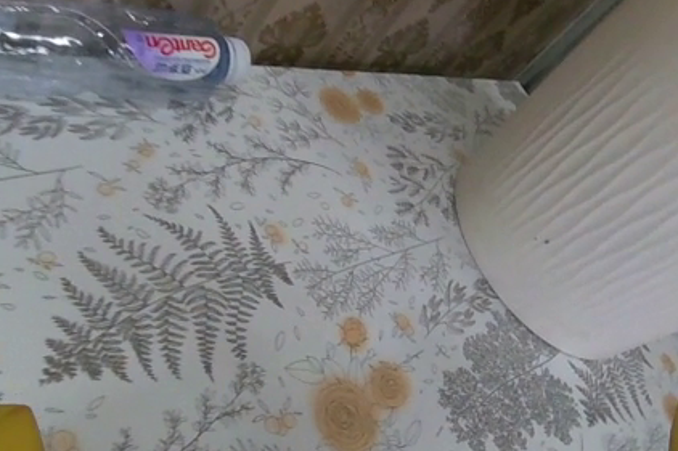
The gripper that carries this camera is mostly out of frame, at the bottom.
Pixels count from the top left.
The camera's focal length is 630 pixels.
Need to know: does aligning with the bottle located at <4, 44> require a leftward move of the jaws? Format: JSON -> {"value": true}
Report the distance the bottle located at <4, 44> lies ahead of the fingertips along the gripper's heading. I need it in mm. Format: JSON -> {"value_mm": 254}
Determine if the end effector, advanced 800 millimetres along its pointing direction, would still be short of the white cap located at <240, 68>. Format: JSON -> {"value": false}
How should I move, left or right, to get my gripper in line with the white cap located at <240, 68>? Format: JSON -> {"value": "left"}
